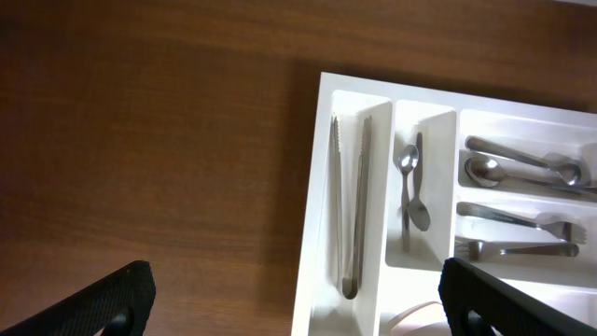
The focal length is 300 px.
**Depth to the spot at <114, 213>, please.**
Approximately 37.0 cm.

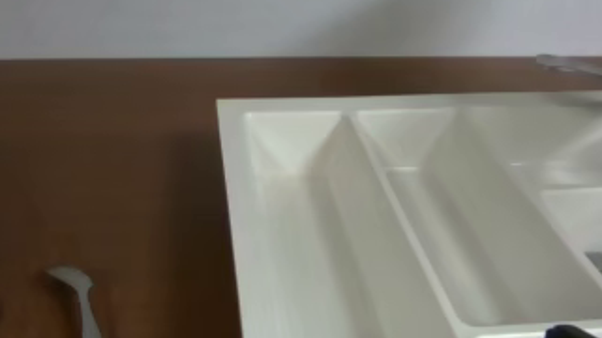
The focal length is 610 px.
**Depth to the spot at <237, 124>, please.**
Approximately 40.6 cm.

